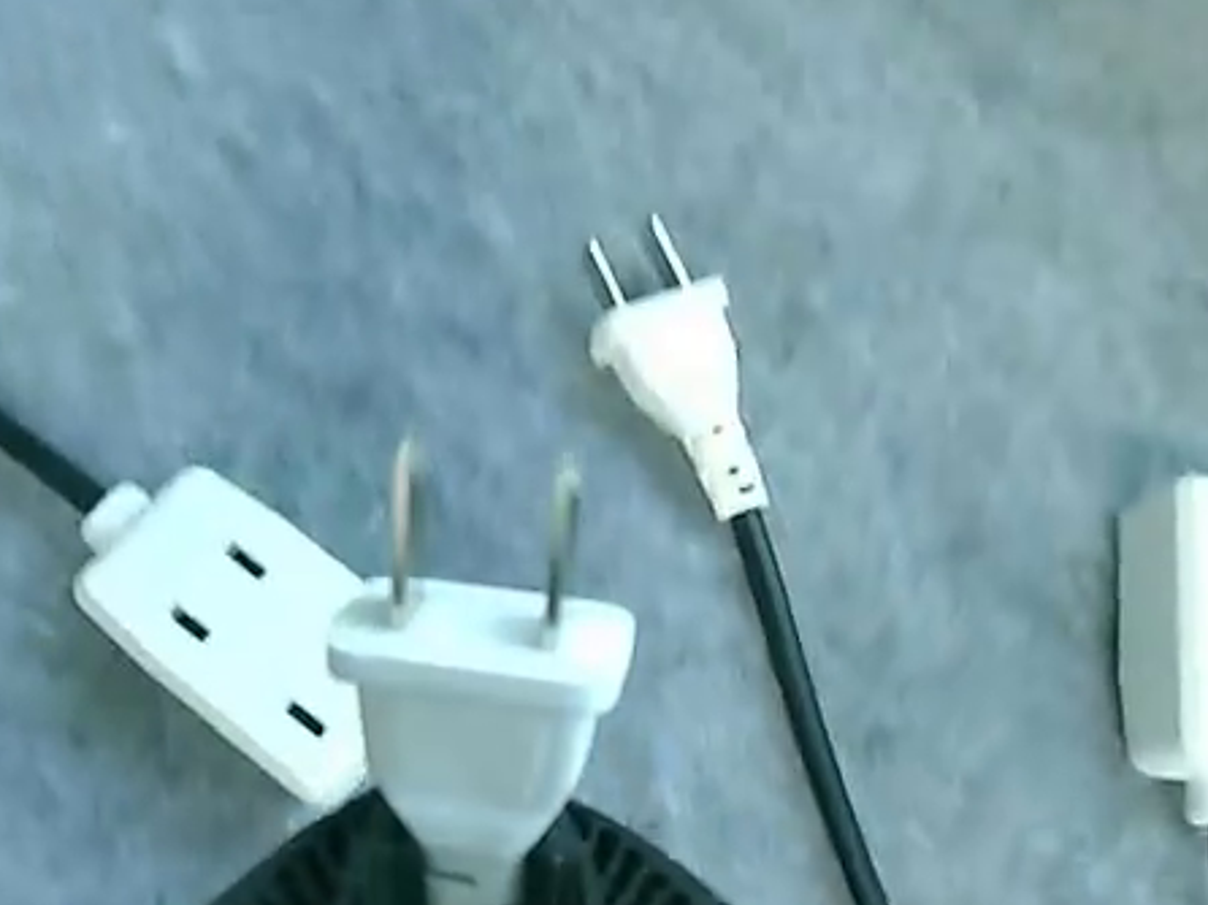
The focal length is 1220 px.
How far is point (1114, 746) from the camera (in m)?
0.212
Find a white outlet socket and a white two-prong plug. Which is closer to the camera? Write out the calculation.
White outlet socket: pixel (226, 627), depth ~ 17.3 cm
White two-prong plug: pixel (483, 686), depth ~ 10.9 cm
Compare the depths: 10.9 < 17.3
Closer: white two-prong plug
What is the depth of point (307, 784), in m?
0.168
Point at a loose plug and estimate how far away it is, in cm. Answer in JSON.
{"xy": [678, 364], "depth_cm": 20.5}
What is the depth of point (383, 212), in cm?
21.4
